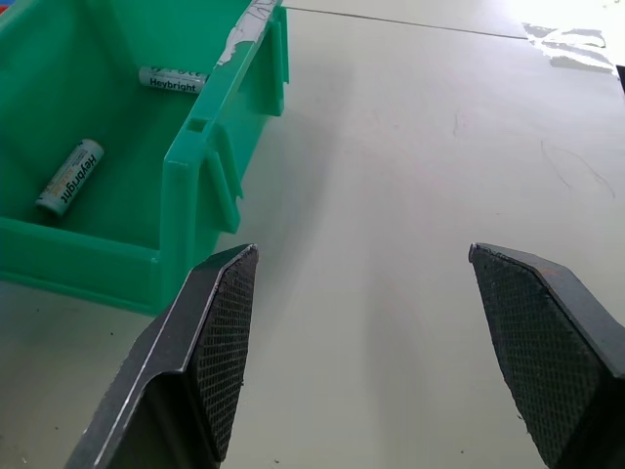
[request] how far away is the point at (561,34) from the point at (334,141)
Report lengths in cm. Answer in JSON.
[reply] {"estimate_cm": 25.4}
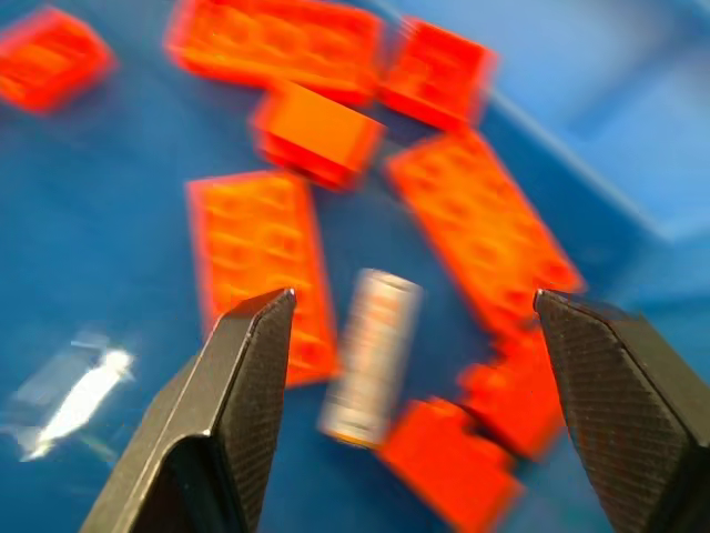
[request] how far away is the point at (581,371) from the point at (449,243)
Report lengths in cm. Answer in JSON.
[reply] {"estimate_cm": 6.7}
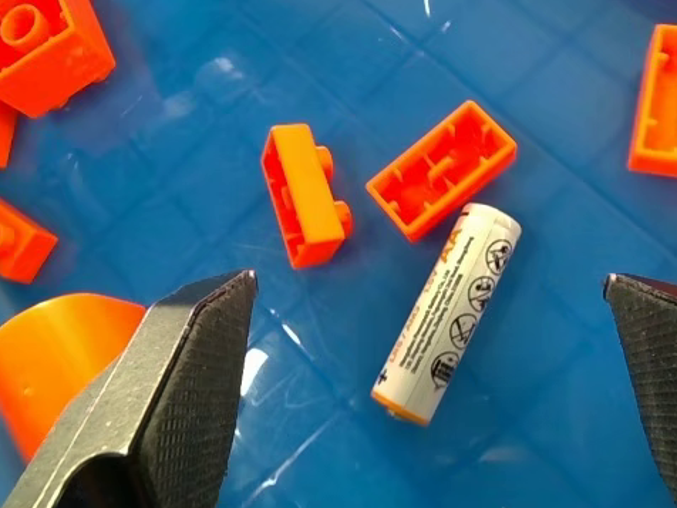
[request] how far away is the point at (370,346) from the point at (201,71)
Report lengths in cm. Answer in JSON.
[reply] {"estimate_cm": 9.7}
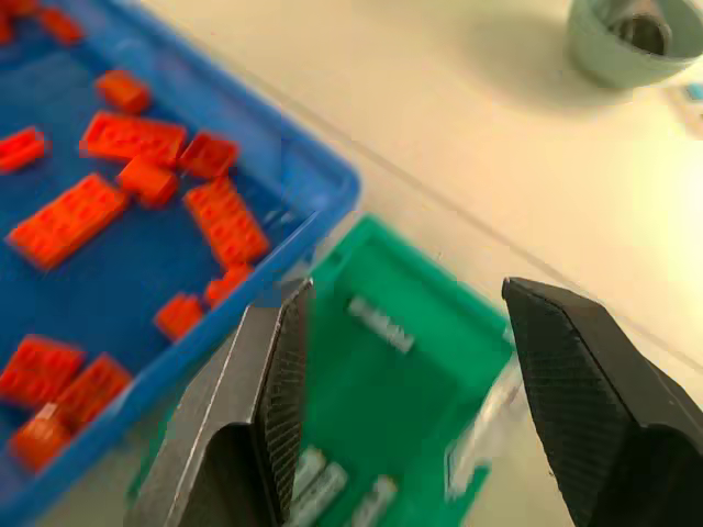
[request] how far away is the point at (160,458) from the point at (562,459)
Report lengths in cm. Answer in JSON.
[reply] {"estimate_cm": 6.5}
